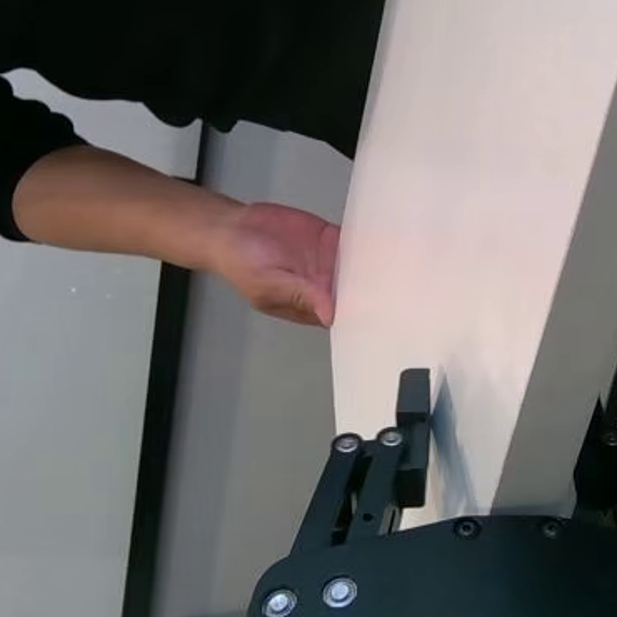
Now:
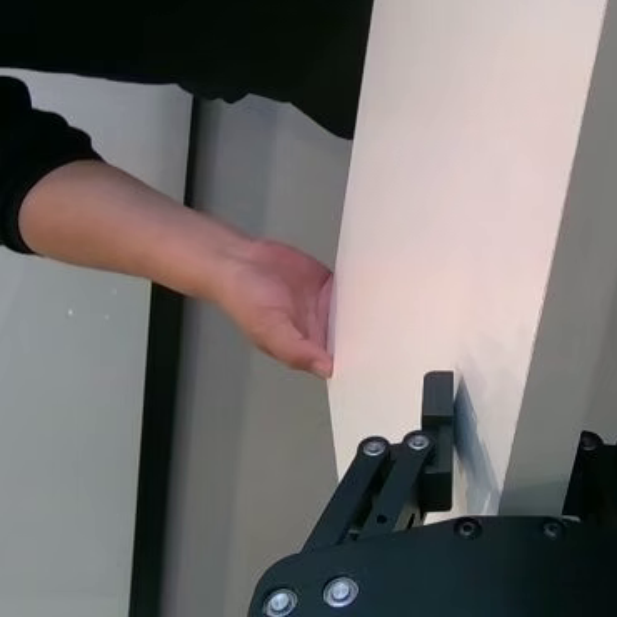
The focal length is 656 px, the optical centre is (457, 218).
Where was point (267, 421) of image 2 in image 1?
[263, 380]
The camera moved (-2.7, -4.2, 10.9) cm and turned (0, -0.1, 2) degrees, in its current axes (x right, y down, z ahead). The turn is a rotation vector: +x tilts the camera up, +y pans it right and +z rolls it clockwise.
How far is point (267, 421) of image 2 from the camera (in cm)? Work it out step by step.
In image 1: (263, 380)
Lens distortion: small
Corrected for the turn = (263, 380) rotated by (0, 0.1, -2) degrees = (270, 387)
Parallax in y = 387 − 421 = -34 px
Pixels from centre = 387 − 218 = 169 px
Depth = (focal length × move down − pixels from centre × move ahead) / parallax = (656 × (-4.2) − 169 × 10.9) / (-34) = (-2755.2 − 1842.1) / (-34) = -4597.3 / (-34) = 135.2 cm
